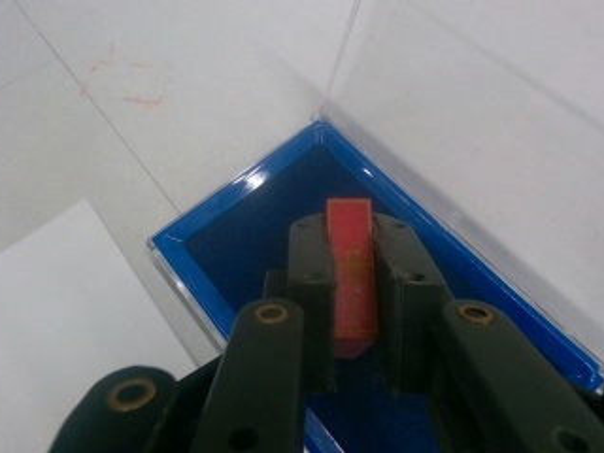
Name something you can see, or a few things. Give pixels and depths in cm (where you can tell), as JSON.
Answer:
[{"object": "clear lid", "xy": [516, 142]}, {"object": "blue box", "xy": [233, 221], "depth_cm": 15.2}]

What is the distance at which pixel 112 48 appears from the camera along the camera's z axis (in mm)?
216

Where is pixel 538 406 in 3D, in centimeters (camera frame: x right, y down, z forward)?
(2.9, 2.2, 4.9)

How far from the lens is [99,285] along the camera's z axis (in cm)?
16.1

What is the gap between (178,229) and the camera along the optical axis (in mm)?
151

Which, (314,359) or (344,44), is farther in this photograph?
(344,44)

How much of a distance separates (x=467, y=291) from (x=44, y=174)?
18.3cm

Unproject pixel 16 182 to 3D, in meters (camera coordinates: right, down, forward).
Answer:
(-0.128, -0.020, 0.185)

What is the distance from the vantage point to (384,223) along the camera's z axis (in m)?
0.102

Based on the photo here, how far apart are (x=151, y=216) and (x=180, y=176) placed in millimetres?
21

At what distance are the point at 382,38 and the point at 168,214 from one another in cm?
13.7

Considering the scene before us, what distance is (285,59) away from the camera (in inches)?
8.11

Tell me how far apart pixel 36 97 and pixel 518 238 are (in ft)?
0.761

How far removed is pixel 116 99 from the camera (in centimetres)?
20.1

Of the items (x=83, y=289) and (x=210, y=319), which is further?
(x=83, y=289)

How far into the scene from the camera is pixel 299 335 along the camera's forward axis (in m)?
0.066

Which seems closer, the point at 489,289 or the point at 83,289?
the point at 489,289

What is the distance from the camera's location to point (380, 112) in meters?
0.189
